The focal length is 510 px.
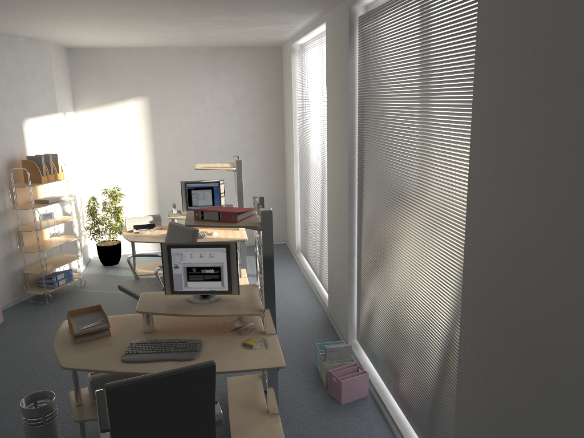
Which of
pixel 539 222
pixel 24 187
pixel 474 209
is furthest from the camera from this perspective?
pixel 24 187

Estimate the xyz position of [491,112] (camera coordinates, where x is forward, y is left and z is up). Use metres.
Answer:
(2.07, -0.82, 0.43)

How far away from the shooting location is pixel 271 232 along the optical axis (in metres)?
3.16

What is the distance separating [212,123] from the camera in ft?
24.6

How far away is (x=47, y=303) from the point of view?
5.85 metres

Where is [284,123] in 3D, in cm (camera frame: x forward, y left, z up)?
(767, 12, 145)

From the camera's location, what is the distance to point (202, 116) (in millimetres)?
7448

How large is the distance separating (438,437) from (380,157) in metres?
1.87

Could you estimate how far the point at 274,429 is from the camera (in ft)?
10.8

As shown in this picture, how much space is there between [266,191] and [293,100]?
5.32 ft

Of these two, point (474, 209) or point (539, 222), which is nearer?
point (539, 222)

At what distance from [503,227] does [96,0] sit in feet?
11.0

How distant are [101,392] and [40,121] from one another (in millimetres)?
4571

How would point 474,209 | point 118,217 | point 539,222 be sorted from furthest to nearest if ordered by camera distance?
point 118,217 > point 474,209 > point 539,222

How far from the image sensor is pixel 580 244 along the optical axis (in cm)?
161

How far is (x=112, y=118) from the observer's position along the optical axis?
725cm

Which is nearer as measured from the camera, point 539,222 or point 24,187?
point 539,222

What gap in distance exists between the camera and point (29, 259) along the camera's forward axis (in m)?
6.05

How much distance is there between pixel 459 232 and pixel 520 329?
692mm

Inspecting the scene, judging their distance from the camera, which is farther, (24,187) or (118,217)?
(118,217)

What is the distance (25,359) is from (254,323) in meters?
2.51

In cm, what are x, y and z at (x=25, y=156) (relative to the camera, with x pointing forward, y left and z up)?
(593, 312, 73)

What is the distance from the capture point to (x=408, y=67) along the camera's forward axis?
306 cm
